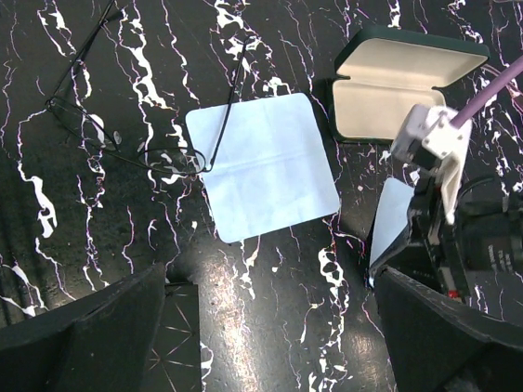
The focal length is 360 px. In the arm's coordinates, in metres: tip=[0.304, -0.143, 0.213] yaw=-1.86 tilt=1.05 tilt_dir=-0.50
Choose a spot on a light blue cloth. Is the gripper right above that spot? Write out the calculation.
Light blue cloth: at (268, 183)
Where the gripper would land: (197, 275)
Offset right in the picture ≈ 0.069 m
Offset up in the picture ≈ 0.095 m
Picture right, in the arm's axes = (cos(yaw), sin(yaw)) = (cos(-1.86), sin(-1.86)) = (-0.285, -0.958)
Picture up, in the arm's axes = (-sin(yaw), cos(yaw)) = (0.958, -0.285)
Move = offset right * picture right + offset up * picture up = 0.069 * (-0.285, -0.958) + 0.095 * (0.958, -0.285) = (0.071, -0.093) m
Goal = tip + move = (0.304, -0.143) + (0.071, -0.093) = (0.375, -0.236) m
Distance to move = sqrt(0.071^2 + (-0.093)^2) = 0.117 m
Lined up (within 0.02 m)? 0.117 >= 0.02, so no
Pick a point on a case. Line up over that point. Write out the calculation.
Case: at (390, 69)
Where the gripper would land: (197, 275)
Offset right in the picture ≈ 0.195 m
Offset up in the picture ≈ 0.228 m
Picture right, in the arm's axes = (cos(yaw), sin(yaw)) = (cos(-1.86), sin(-1.86)) = (-0.285, -0.958)
Picture up, in the arm's axes = (-sin(yaw), cos(yaw)) = (0.958, -0.285)
Move = offset right * picture right + offset up * picture up = 0.195 * (-0.285, -0.958) + 0.228 * (0.958, -0.285) = (0.163, -0.252) m
Goal = tip + move = (0.304, -0.143) + (0.163, -0.252) = (0.467, -0.395) m
Distance to move = sqrt(0.163^2 + (-0.252)^2) = 0.300 m
Lined up already (within 0.02 m)? 0.300 >= 0.02, so no
